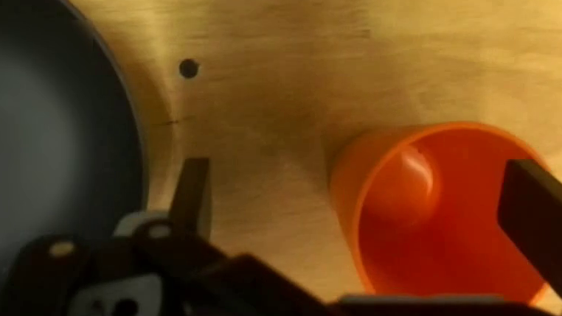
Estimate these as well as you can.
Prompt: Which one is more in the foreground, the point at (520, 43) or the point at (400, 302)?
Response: the point at (400, 302)

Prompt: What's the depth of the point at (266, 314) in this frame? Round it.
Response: 0.09 metres

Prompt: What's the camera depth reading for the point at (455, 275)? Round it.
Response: 0.23 metres

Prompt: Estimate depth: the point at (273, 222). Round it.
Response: 0.27 metres

